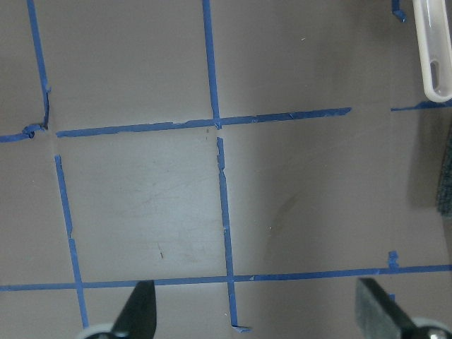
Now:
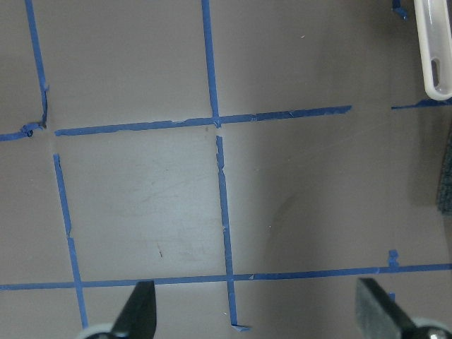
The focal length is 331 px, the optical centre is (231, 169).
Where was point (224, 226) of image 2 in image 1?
[224, 227]
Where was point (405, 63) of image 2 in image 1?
[405, 66]
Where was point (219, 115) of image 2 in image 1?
[220, 117]
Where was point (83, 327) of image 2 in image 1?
[84, 327]
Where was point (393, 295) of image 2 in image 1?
[393, 296]
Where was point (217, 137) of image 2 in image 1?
[218, 138]
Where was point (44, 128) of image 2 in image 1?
[46, 129]
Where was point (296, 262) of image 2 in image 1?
[296, 263]
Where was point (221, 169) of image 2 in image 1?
[222, 171]
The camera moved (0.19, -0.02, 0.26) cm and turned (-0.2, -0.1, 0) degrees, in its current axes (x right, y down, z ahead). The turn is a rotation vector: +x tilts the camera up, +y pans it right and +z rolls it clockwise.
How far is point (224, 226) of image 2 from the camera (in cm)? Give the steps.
Same point in image 1: (224, 227)
Lens distortion: small
Corrected for the turn = (224, 227) rotated by (0.2, 0.1, 0) degrees = (225, 226)
Shift in x = 225 − 224 = 1 px, too small to triangulate
Depth ≈ 49.7 cm
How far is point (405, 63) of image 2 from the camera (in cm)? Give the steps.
Same point in image 1: (405, 66)
Lens distortion: small
Corrected for the turn = (405, 66) rotated by (0.2, 0.1, 0) degrees = (406, 65)
Shift in y = 65 − 63 = 2 px, too small to triangulate
Depth ≈ 43.5 cm
